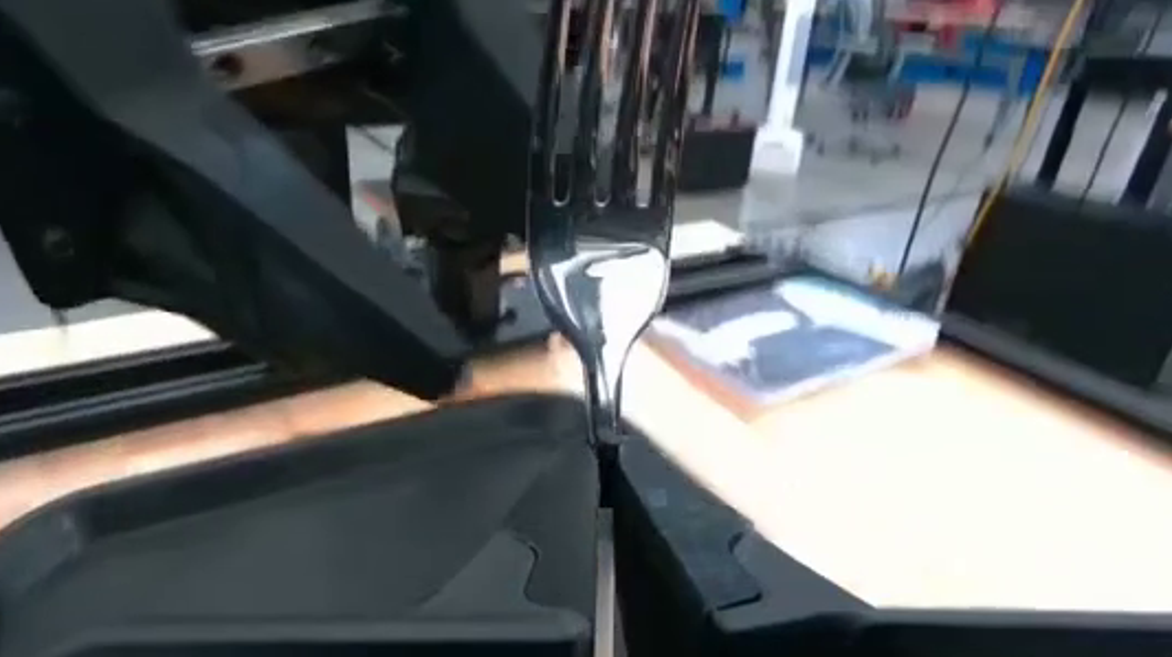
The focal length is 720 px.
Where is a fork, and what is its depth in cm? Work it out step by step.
Pixel: (599, 225)
Edge pixels: (531, 190), (670, 207)
Span in pixels = sqrt((670 - 531)^2 + (207 - 190)^2) = 140 px
True span ≈ 2.3 cm
Distance from the camera = focal length * true span / span in pixels = 720 * 2.3 / 140 = 11.8 cm
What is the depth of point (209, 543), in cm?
36.5
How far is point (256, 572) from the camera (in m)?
0.351
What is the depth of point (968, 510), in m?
0.422
